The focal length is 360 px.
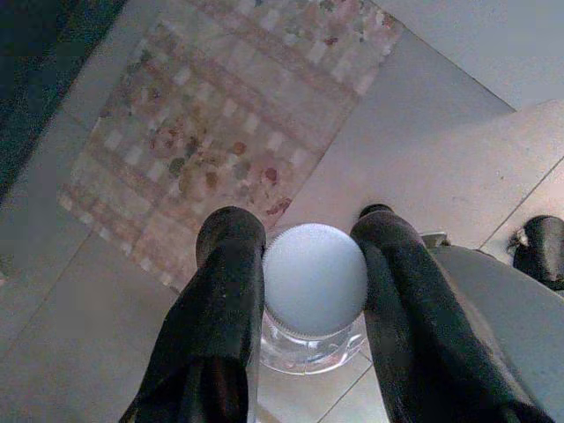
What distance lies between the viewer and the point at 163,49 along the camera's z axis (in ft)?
2.218

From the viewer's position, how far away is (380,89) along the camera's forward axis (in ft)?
2.055

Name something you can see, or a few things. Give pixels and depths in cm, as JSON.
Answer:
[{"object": "round white cap", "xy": [314, 278], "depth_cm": 8.7}]

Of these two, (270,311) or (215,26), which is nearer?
(270,311)

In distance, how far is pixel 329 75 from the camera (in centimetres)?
63.4

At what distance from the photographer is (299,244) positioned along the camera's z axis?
0.292 feet

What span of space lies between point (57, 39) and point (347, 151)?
0.534m

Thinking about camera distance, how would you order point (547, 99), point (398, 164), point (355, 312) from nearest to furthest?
point (355, 312) → point (547, 99) → point (398, 164)

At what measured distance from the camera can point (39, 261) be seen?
76.6 centimetres

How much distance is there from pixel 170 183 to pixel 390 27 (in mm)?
490

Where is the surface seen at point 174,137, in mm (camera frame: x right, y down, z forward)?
(-214, -143, 690)

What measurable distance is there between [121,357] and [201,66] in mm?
621

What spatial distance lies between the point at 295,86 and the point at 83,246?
0.541m

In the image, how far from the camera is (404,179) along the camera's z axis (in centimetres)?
63.4

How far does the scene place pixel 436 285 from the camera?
0.066 metres

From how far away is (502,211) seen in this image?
615mm

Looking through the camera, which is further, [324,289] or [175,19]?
[175,19]

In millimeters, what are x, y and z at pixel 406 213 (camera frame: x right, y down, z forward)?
(217, 4, 638)
